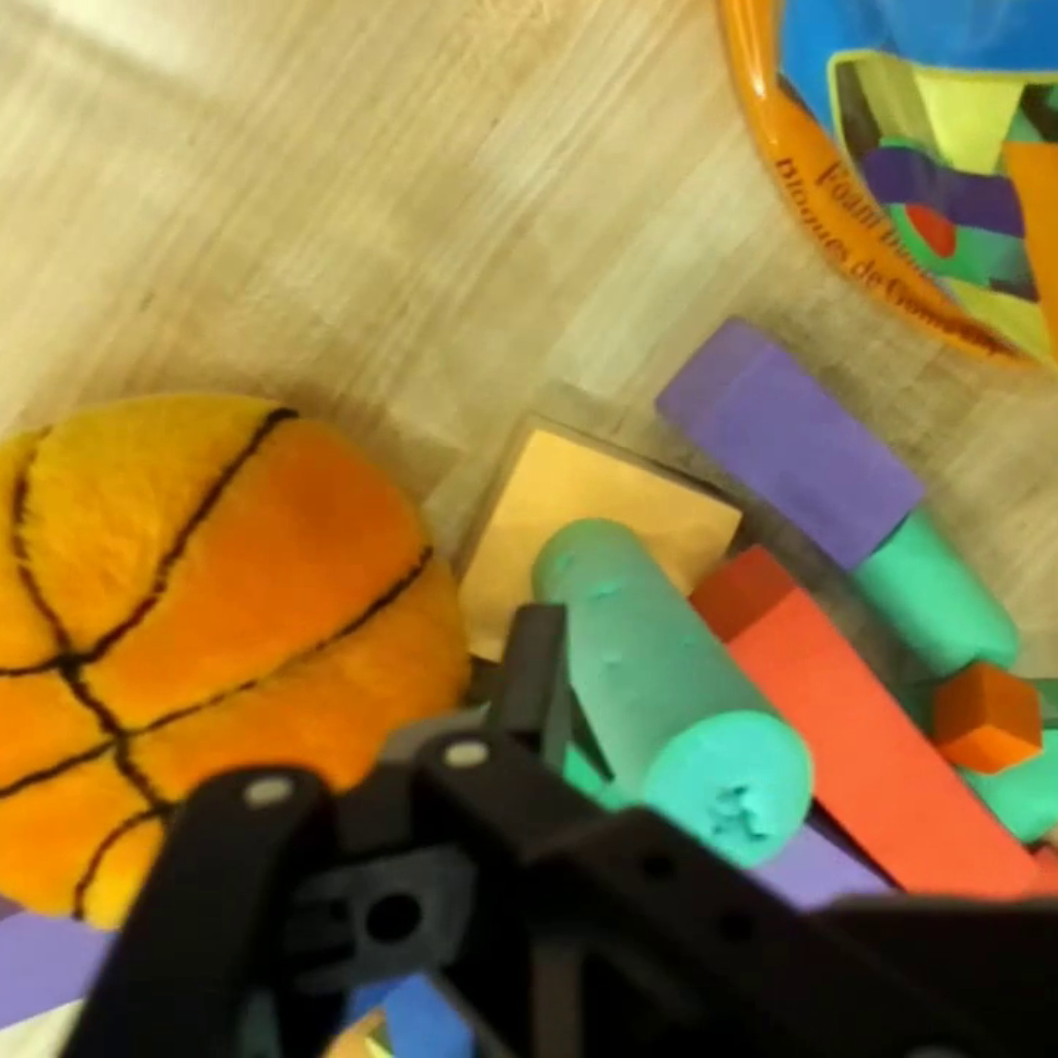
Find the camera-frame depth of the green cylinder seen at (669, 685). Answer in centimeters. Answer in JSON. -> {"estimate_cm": 23.5}
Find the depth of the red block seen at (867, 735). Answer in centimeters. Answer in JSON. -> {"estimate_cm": 32.3}
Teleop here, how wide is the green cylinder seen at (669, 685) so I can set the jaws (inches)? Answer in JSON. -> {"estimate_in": 1.4}
